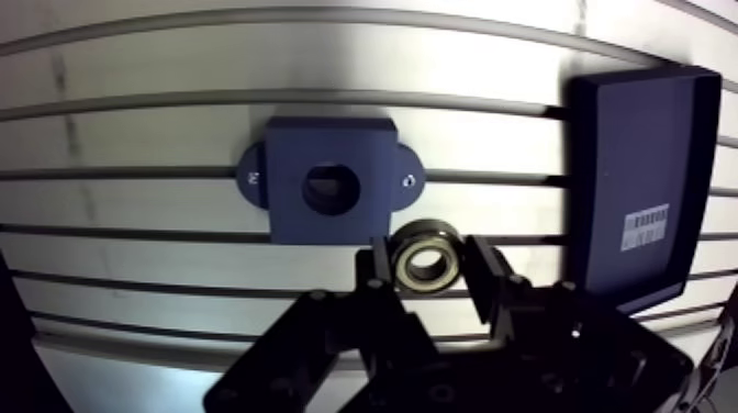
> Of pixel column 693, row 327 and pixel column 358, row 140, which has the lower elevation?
pixel column 693, row 327
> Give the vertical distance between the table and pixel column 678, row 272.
1.7 cm
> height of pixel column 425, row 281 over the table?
10.6 cm
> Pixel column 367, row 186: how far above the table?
2.4 cm
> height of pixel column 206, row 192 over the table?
0.0 cm
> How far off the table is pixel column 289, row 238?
2.5 cm
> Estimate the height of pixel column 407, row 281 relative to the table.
10.7 cm
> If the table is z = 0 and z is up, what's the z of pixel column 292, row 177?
2.5 cm
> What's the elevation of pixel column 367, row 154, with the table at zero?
2.4 cm
